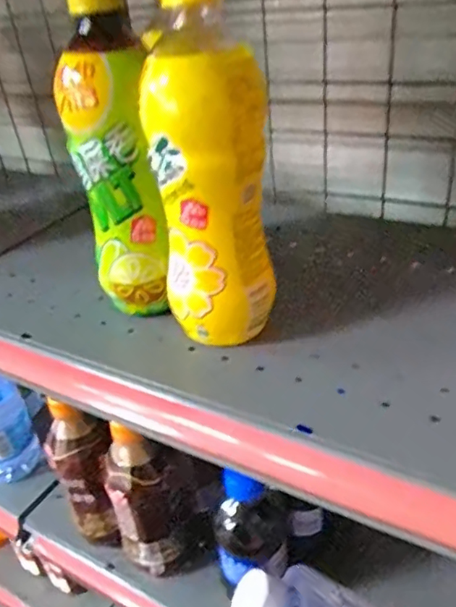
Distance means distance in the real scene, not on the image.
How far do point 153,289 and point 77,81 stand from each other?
0.136m

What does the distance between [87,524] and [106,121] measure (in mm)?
391

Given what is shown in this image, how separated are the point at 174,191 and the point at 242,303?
0.080 meters

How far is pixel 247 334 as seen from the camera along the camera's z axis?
1.146 feet

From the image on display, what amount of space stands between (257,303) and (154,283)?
0.077 metres

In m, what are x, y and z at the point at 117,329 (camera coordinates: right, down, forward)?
(-0.078, 0.018, 0.386)

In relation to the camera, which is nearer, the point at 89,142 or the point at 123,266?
the point at 89,142

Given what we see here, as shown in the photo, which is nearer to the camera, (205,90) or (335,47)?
(205,90)

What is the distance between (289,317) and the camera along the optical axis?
1.705 feet

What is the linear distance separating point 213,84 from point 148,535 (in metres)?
0.396

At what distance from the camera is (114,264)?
1.188ft

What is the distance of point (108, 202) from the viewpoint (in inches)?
13.61

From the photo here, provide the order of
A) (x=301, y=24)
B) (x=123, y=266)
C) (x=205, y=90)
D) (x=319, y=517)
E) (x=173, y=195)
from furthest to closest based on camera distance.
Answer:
(x=301, y=24) → (x=319, y=517) → (x=123, y=266) → (x=173, y=195) → (x=205, y=90)

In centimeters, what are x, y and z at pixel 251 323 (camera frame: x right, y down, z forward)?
(1.5, 1.2, 34.1)

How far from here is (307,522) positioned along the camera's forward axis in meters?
0.477

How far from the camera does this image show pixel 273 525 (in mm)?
432

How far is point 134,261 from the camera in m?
0.357

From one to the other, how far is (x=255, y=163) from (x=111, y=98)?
0.088 m

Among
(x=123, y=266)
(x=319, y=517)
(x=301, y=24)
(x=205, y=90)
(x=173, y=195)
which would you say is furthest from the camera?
(x=301, y=24)

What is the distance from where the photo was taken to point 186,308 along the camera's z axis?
0.335 m

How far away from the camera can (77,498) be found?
0.509 meters

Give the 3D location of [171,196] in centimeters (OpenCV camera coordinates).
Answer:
(-3.1, -5.9, 30.2)

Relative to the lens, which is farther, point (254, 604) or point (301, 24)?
point (301, 24)
